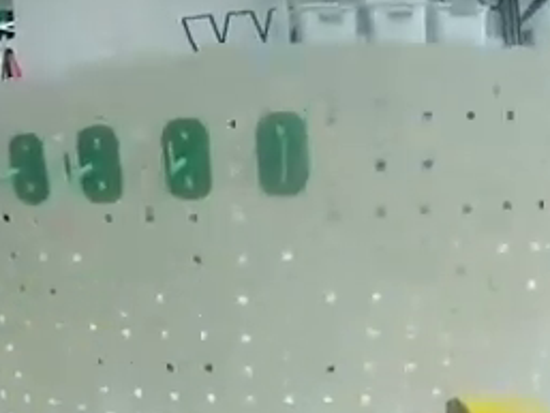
Which of these two is further from the camera: the surface at x=384, y=13, the white pegboard at x=253, y=309?
A) the surface at x=384, y=13 B) the white pegboard at x=253, y=309
Answer: A) the surface at x=384, y=13
Quick one: depth of the surface at x=249, y=60?
A) 0.224 meters B) 0.387 meters
Answer: A) 0.224 meters
Between the surface at x=521, y=9 and the surface at x=394, y=210, which is nearer the lens?
A) the surface at x=521, y=9 B) the surface at x=394, y=210
Answer: B) the surface at x=394, y=210
How far does the camera sit from the surface at x=208, y=272?
A) 0.255 meters B) 0.164 meters
Answer: A) 0.255 meters
Find the depth of the surface at x=46, y=264.
A) 0.108 meters B) 0.260 meters C) 0.168 meters D) 0.070 meters
Answer: B) 0.260 meters
What is the Euclidean distance between the surface at x=394, y=210 and the surface at x=356, y=330?
A) 0.075 meters B) 0.040 meters
Answer: A) 0.075 meters
Distance of the surface at x=356, y=330 from the lens?
A) 0.170 meters B) 0.261 meters C) 0.111 meters
Answer: B) 0.261 meters
